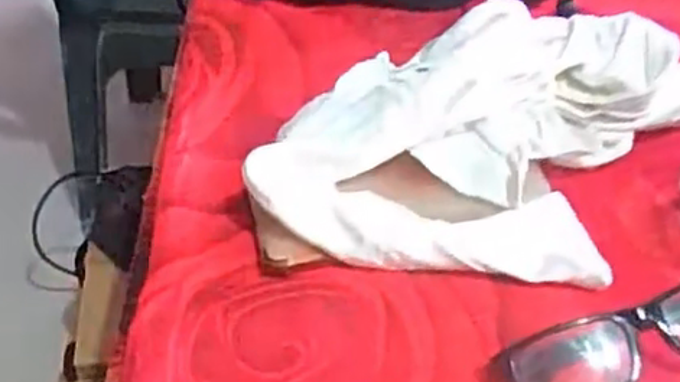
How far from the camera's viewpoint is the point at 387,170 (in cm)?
48.6

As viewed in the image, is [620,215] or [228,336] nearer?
[228,336]

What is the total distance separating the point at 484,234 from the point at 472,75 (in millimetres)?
87

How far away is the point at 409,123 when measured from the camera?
47.8cm

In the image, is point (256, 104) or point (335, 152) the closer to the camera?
point (335, 152)

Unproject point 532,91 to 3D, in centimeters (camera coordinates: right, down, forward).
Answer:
(10.7, -5.6, 48.8)

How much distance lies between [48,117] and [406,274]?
63.99 inches

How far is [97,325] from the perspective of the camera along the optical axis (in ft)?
2.913

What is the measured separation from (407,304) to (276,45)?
26.0 centimetres

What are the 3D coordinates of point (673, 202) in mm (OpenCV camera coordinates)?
(179, 6, 473)

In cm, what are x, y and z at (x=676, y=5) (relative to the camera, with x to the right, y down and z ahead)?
(24.7, -13.7, 64.0)

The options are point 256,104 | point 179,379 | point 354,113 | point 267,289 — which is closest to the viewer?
point 179,379

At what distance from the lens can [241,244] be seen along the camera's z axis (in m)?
0.479

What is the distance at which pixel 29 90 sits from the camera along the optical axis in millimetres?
1893

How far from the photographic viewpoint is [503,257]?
1.447 ft

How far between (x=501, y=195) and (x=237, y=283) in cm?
15.3

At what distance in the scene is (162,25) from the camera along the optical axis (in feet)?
3.309

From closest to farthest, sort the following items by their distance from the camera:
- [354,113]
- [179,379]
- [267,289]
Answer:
1. [179,379]
2. [267,289]
3. [354,113]

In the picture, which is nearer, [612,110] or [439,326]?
[439,326]

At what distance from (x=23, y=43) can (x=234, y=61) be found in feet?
4.736

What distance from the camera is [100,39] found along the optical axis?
1.002 m

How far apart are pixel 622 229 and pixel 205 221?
0.745 ft

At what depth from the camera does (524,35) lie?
1.630 ft
